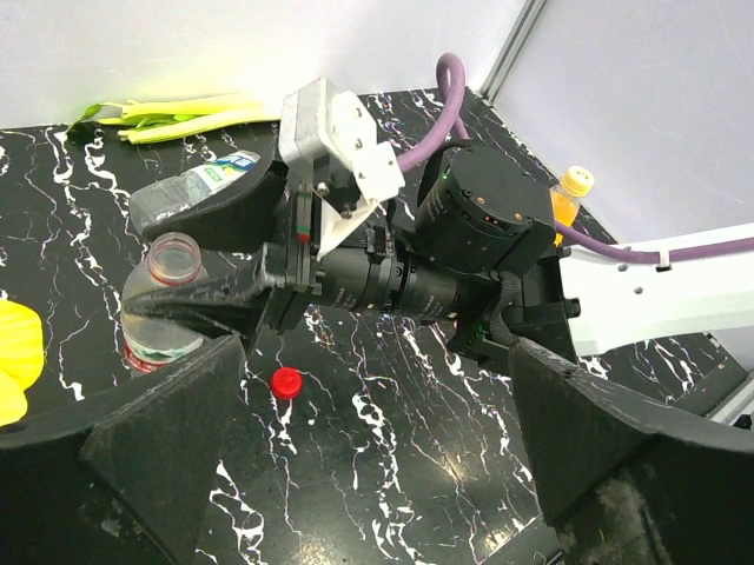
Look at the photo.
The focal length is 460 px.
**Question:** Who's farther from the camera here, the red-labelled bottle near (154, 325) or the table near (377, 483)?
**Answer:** The table

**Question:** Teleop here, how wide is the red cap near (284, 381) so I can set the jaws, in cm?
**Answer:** 3 cm

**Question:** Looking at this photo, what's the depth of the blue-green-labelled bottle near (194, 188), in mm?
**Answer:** 529 mm

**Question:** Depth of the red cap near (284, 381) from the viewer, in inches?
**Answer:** 19 in

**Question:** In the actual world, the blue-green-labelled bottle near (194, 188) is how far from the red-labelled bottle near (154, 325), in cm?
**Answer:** 27 cm

